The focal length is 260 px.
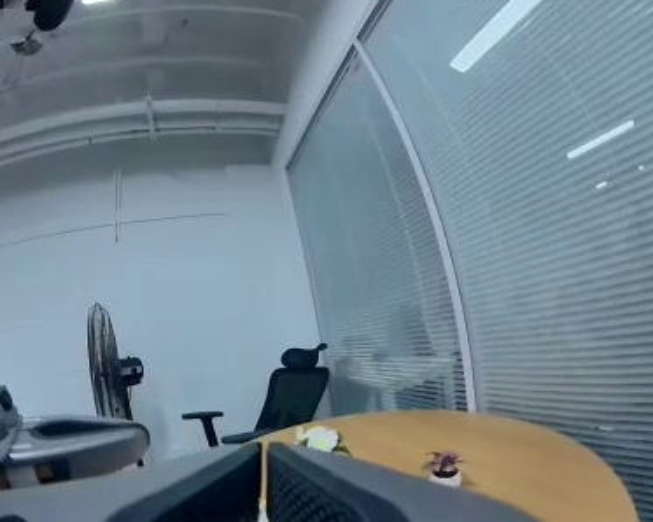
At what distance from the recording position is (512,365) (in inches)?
27.10

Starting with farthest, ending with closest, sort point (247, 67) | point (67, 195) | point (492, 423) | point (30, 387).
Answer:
point (247, 67), point (67, 195), point (30, 387), point (492, 423)

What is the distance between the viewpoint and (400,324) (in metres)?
1.12

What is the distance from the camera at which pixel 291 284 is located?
193.7 centimetres

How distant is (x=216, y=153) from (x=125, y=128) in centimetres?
79.4

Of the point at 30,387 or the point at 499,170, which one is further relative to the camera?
the point at 30,387

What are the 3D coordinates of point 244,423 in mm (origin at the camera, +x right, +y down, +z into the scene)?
(-525, 1083, 1495)

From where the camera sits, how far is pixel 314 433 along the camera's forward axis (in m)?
0.47

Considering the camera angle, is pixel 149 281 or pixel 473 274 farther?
pixel 149 281

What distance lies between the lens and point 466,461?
48.5 cm

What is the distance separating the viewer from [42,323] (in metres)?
1.17

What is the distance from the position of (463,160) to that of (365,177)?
521mm

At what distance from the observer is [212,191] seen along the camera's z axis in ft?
6.59

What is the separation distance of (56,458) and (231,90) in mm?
2852

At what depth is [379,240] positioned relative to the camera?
4.021ft

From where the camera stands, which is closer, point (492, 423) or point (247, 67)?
point (492, 423)

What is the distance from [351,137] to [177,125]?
1.28m

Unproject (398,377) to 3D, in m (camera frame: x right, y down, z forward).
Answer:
(0.336, 0.504, 1.112)

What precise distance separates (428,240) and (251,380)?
138.7 centimetres

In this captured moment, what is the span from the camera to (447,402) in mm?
876

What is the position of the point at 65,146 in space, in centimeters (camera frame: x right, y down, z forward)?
(-181.4, -96.1, 134.1)

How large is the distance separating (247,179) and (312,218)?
78.6 centimetres

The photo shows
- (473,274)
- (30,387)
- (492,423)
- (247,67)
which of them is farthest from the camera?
(247,67)
